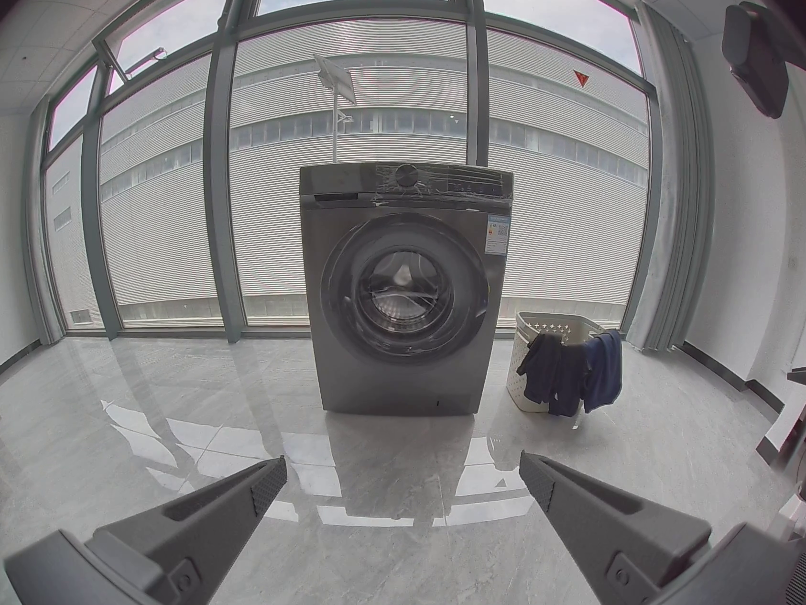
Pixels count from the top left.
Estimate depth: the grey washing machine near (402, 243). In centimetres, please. The depth is 65.7 centimetres.
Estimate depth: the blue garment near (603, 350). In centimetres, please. The depth is 74.7 centimetres.
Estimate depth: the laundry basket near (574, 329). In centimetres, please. The depth is 100.7 centimetres.
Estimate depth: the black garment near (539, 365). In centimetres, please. The depth is 77.1 centimetres.
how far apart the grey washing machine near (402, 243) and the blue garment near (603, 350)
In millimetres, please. Somewhere around 803 millimetres.
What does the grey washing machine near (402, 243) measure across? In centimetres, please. About 58.3 centimetres, judging by the image.
